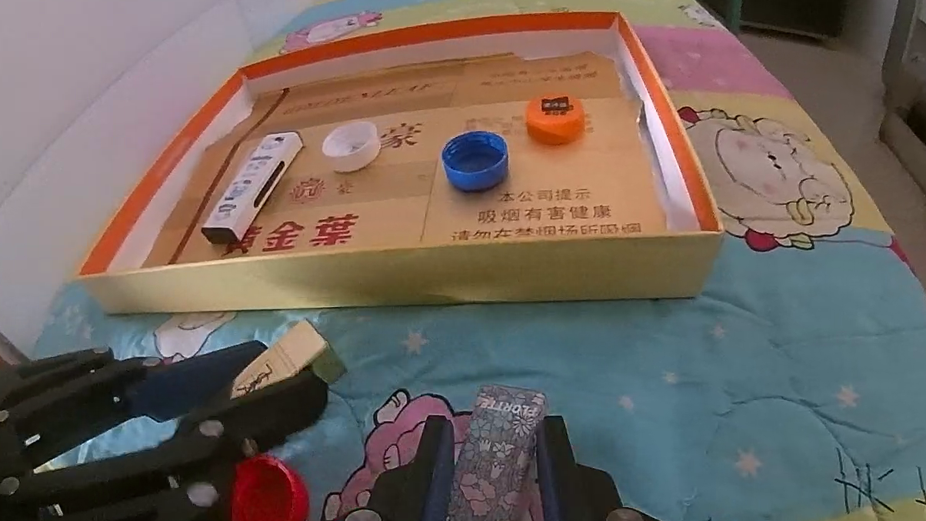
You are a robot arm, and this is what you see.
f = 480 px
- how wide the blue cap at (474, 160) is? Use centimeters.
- 3.0 cm
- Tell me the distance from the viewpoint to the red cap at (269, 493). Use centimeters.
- 13.3 cm
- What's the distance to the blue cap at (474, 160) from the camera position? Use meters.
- 0.216 m
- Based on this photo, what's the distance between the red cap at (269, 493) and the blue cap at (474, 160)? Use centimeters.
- 16.6 cm
